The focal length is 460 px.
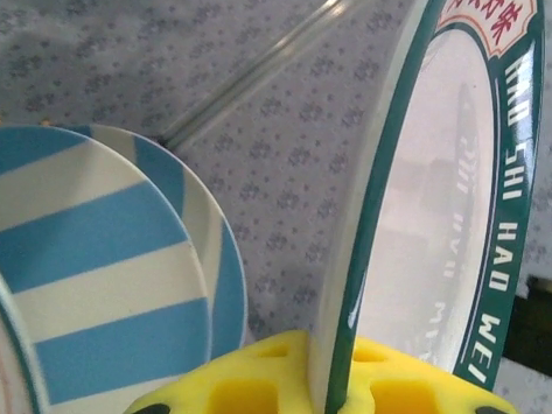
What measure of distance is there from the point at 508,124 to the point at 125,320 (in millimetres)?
208

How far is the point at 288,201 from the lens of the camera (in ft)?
2.92

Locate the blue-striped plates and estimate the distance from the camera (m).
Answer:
(89,257), 0.247 m

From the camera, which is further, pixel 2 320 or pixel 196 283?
pixel 196 283

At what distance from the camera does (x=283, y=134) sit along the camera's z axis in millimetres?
889

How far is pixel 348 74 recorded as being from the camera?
817mm

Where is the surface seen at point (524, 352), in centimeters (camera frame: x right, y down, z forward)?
(16.6, 9.8, 29.6)

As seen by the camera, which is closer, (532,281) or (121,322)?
(121,322)

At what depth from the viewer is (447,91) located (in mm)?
149

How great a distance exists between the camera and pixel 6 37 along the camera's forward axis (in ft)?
1.89

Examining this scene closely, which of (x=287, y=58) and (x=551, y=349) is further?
(x=287, y=58)

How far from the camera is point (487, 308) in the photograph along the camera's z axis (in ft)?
0.70

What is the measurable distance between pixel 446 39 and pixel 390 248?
0.220ft

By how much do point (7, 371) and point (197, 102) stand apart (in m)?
0.81

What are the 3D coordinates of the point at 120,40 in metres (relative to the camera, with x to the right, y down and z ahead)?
(-0.223, -0.241, 0.669)

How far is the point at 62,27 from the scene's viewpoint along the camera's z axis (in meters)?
0.60

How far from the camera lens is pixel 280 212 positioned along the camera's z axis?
2.950 ft

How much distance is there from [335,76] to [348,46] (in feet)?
0.19

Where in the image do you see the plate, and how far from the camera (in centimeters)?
(438,209), 17.4 centimeters
